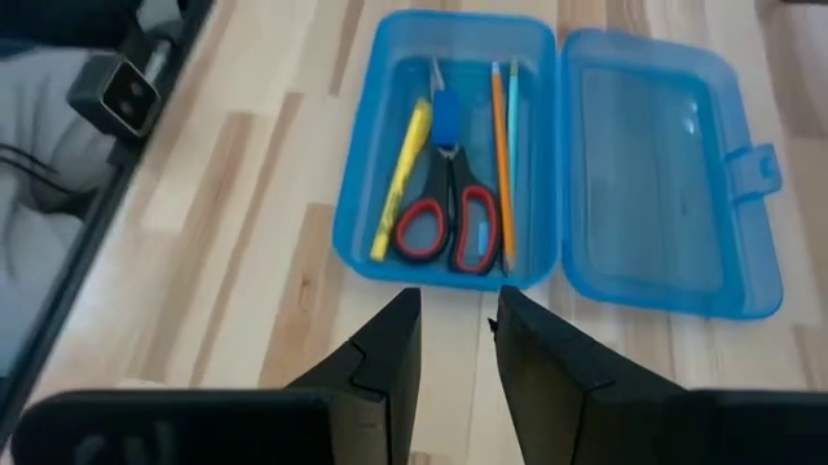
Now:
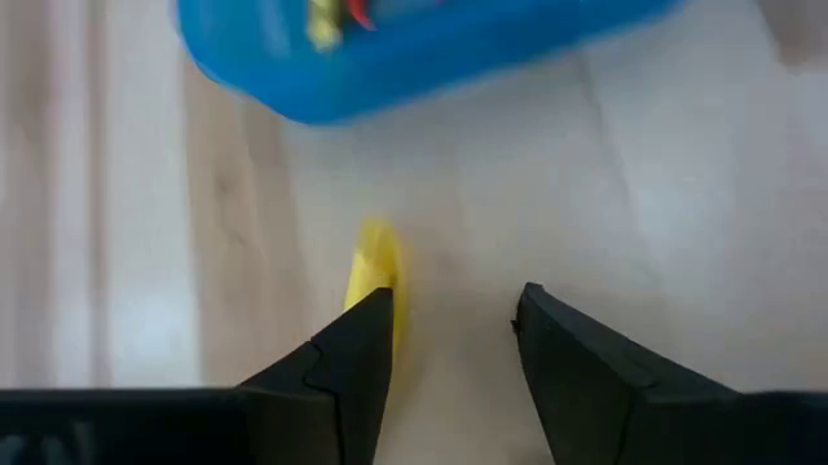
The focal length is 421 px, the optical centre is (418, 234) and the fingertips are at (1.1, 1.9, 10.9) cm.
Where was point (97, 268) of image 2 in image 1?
[222, 299]
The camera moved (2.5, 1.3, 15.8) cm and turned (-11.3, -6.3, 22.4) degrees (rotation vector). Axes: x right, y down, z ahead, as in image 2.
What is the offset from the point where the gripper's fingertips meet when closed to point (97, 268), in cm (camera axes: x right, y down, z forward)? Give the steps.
Match in image 1: (222, 299)
Lens distortion: small
Without the rotation = (222, 299) rotated by (11.3, 6.3, -22.4) degrees = (300, 273)
Disparity in x = 300 - 97 = 203 px
Pixels from centre = 300 - 418 = -118 px
Depth = (focal length * move right - pixels from centre * move ahead) / disparity = (421 * 2.5 - (-118) * 15.8) / 203 = (1052.5 - (-1864.4)) / 203 = 2916.9 / 203 = 14.4 cm
Right of the camera ~ -11.2 cm
Down from the camera ~ 1.1 cm
From the fingertips = (right, down, depth) - fingertips = (-11.2, 1.1, 14.4) - (1.1, 1.9, 10.9) = (-12.3, -0.8, 3.5) cm
Would closing now pinch that exact spot? no
